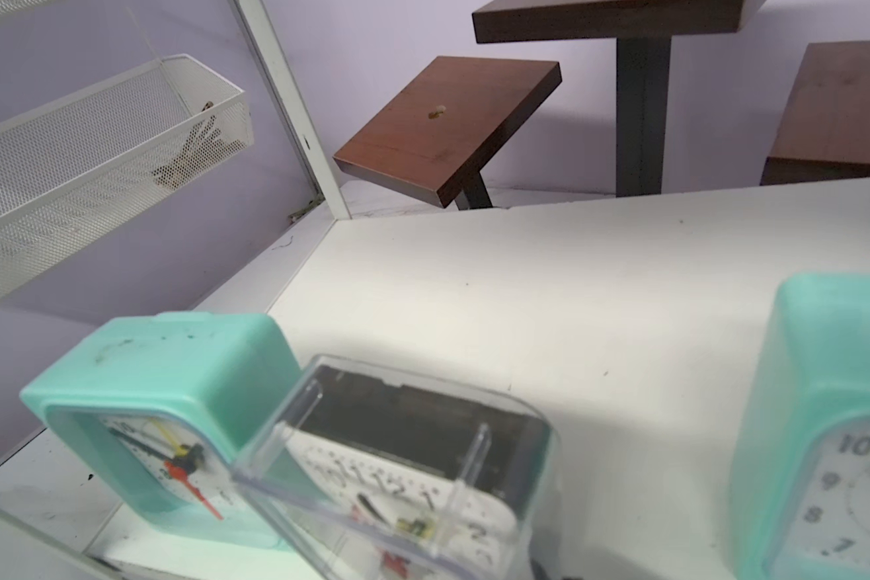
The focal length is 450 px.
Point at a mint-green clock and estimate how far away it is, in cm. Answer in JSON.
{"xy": [167, 387], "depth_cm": 9.8}
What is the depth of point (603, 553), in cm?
11.5
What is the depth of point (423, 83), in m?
0.421
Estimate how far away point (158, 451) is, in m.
0.118
